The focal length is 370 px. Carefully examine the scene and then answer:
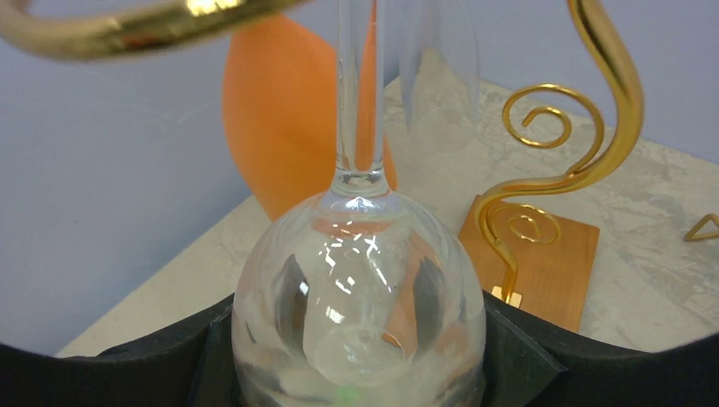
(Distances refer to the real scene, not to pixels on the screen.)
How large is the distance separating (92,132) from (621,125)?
0.42 metres

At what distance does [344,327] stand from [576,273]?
12.07 inches

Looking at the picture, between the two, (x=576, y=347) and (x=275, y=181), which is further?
(x=275, y=181)

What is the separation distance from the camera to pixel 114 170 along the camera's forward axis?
382mm

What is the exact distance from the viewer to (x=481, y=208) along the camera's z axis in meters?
0.23

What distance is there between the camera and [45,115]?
12.67 inches

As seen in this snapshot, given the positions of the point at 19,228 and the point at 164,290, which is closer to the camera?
the point at 19,228

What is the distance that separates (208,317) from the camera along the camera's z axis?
0.10m

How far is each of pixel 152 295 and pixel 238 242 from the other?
0.369ft

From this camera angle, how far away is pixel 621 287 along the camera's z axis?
332mm

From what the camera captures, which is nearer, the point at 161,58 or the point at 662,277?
the point at 662,277

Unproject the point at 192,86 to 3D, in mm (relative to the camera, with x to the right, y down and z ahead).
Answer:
(-190, -131, 398)

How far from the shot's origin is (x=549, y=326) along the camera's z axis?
0.09 metres

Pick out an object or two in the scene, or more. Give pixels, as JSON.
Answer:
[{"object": "clear wine glass", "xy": [359, 280]}]

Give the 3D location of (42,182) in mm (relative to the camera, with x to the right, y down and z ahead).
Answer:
(-305, -23, 343)

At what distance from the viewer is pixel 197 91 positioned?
404 millimetres

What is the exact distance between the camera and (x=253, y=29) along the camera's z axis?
139 millimetres

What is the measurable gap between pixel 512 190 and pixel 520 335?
134 mm
